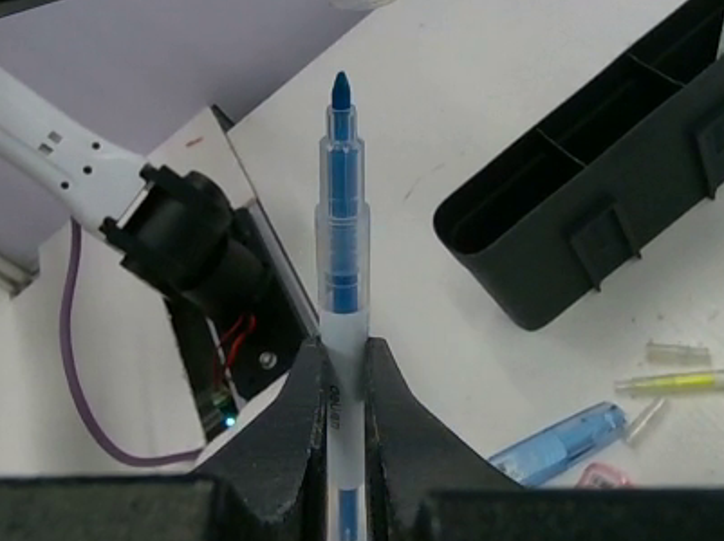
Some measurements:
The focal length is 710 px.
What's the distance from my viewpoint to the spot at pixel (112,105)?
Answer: Approximately 76.9 cm
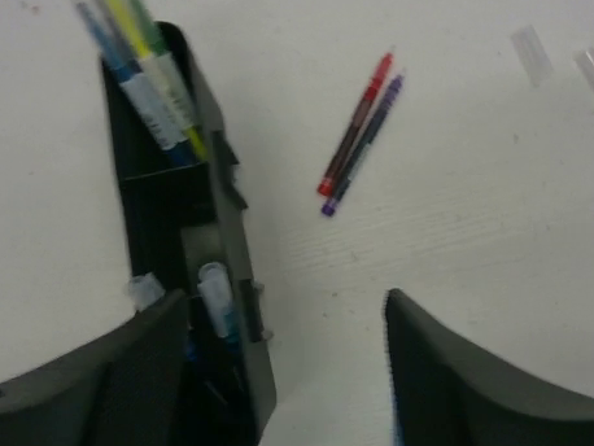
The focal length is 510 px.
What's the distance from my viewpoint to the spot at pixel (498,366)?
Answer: Approximately 9.5 cm
